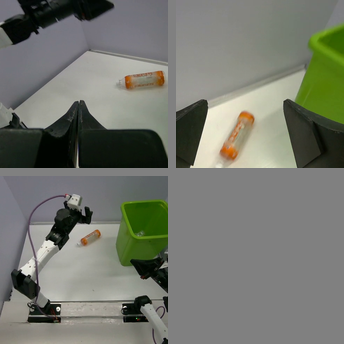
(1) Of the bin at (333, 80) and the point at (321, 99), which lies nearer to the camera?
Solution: the bin at (333, 80)
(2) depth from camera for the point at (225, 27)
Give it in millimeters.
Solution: 438 millimeters
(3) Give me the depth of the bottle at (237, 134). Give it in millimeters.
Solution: 494 millimeters
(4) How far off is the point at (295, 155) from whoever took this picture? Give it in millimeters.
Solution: 114 millimeters
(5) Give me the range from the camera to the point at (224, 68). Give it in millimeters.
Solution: 554 millimeters
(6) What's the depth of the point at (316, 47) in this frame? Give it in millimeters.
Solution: 315 millimeters
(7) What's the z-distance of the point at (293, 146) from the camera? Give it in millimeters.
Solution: 118 millimeters
